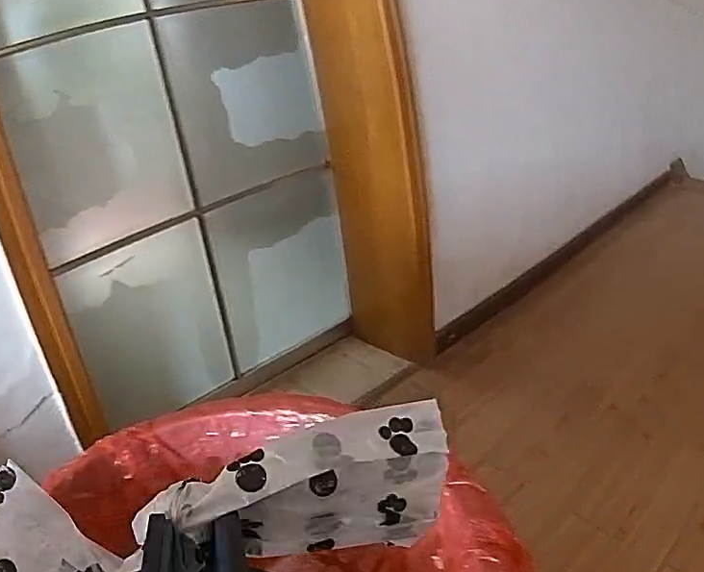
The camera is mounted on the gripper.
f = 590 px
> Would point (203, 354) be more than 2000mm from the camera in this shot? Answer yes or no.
No
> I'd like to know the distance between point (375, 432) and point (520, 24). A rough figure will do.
It comes to 198cm.
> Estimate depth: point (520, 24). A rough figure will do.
That's 179cm.
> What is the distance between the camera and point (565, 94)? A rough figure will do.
The depth is 207cm.
